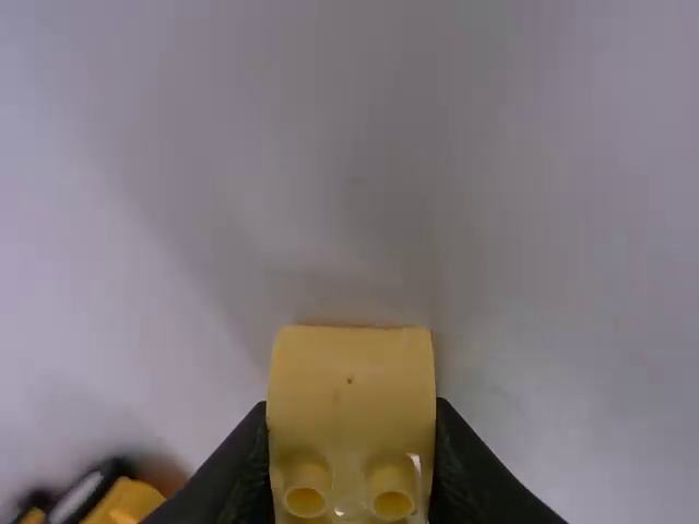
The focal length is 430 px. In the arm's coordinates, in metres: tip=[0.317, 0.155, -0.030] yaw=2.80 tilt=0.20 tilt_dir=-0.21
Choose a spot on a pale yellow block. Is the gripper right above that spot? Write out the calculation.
Pale yellow block: at (353, 399)
Going straight down, the gripper lands at: (354, 423)
Gap right in the image ≈ 0.002 m
Gap up in the image ≈ 0.016 m
Image right, in the arm's axes = (cos(yaw), sin(yaw)) = (cos(2.80), sin(2.80)) = (-0.942, 0.335)
Image up, in the arm's axes = (-sin(yaw), cos(yaw)) = (-0.335, -0.942)
Move = gap right · image right + gap up · image up = 0.002 · (-0.942, 0.335) + 0.016 · (-0.335, -0.942) = (-0.007, -0.014) m
Target = tip + move = (0.317, 0.155) + (-0.007, -0.014) = (0.310, 0.141) m
Distance to move = √((-0.007)² + (-0.014)²) = 0.016 m
Lined up (within 0.02 m)? 0.016 < 0.02, so yes
